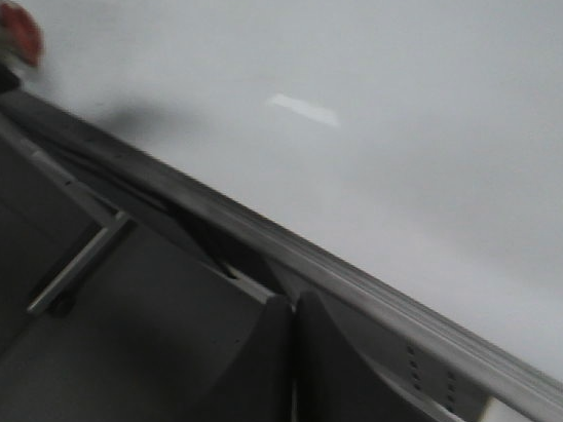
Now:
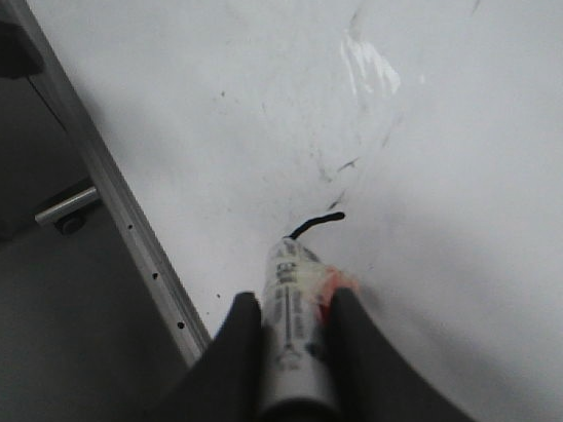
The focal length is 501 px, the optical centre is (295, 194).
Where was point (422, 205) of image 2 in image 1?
out of view
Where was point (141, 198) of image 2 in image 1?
[41, 91]
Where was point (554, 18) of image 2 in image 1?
out of view
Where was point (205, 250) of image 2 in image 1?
[83, 84]
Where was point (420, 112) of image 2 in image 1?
out of view
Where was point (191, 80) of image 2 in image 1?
out of view
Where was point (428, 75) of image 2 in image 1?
out of view
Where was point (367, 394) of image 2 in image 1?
on the gripper
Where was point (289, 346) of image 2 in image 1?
out of view
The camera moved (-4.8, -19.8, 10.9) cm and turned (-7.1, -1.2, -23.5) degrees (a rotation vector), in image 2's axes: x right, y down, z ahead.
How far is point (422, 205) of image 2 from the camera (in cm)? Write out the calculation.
In image 1: out of view, so can't triangulate
Depth ≈ 16.9 cm
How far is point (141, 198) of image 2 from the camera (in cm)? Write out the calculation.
In image 1: (41, 91)
Lens distortion: small
Without the rotation = (41, 91) rotated by (7.1, 1.2, 23.5) degrees = (119, -68)
Parallax in y = -68 − 198 = -266 px
Pixels from centre = -68 − 194 = -262 px
Depth = (focal length × move down − pixels from centre × move ahead) / parallax = (501 × (-19.8) − (-262) × 10.9) / (-266) = (-9919.8 − (-2855.8)) / (-266) = -7064 / (-266) = 26.6 cm
